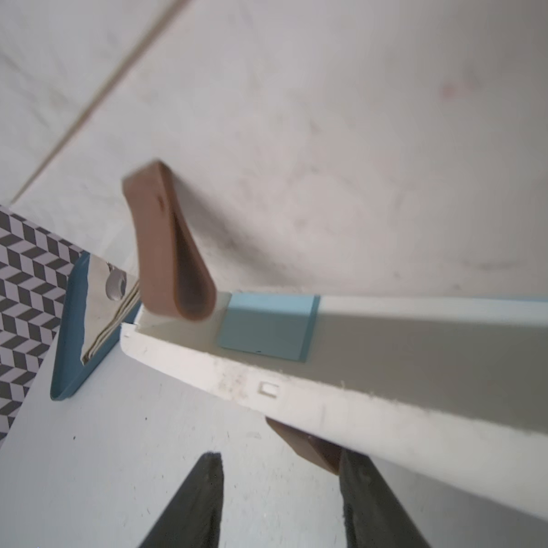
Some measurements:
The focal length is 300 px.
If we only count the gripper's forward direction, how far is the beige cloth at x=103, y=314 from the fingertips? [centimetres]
26.2 centimetres forward.
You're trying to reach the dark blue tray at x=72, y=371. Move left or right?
The answer is left.
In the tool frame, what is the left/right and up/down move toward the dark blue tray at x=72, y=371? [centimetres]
The gripper should go 24.5 centimetres left and 18.0 centimetres down.
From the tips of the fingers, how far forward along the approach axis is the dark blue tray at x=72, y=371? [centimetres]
About 24.1 centimetres, forward only.
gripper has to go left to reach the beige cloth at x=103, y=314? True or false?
True
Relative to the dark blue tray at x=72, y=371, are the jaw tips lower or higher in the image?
In the image, the jaw tips appear lower than the dark blue tray at x=72, y=371.
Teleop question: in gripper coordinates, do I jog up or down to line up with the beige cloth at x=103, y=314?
In gripper coordinates, pointing straight at the beige cloth at x=103, y=314 requires the gripper to move down.
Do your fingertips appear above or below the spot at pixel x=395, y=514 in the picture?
In the picture, the fingertips are above the spot at pixel x=395, y=514.
